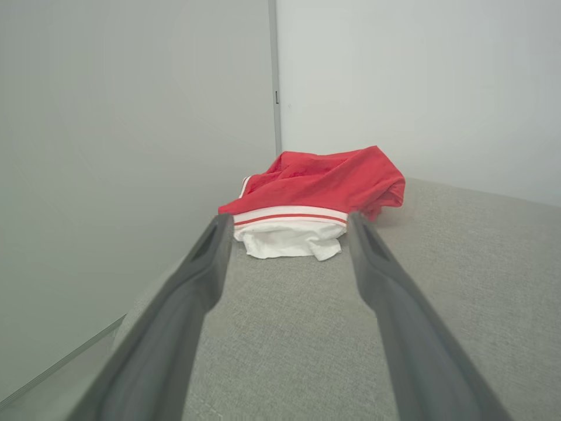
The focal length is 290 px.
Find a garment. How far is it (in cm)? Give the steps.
Pixel: (317, 193)
Endpoints: (245, 248), (383, 152)
Span in the image = sqrt((383 - 245)^2 + (248 - 152)^2) = 168 px
Real span: about 20.7 cm
Distance from the camera = focal length * real span / span in the image = 290 * 20.7 / 168 = 35.7 cm
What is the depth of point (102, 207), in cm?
50.3
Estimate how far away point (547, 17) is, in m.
0.50
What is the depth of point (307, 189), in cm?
34.0
